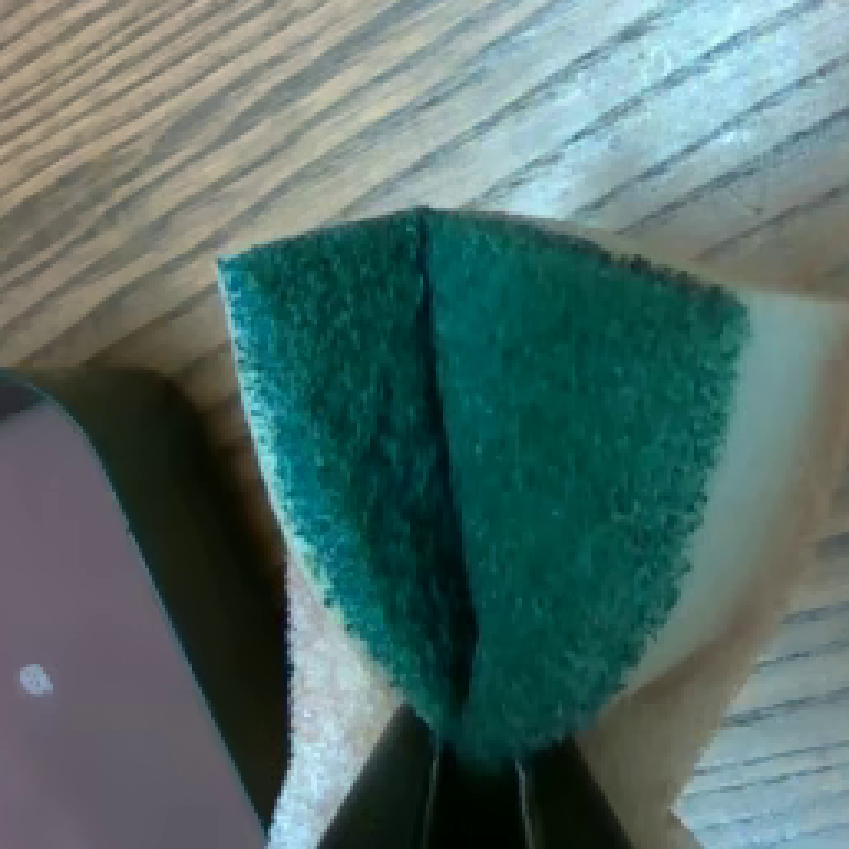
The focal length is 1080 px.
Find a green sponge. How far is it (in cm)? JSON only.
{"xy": [487, 368], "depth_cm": 8.6}
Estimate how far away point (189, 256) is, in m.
0.218
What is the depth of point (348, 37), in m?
0.201
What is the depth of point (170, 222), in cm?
21.8
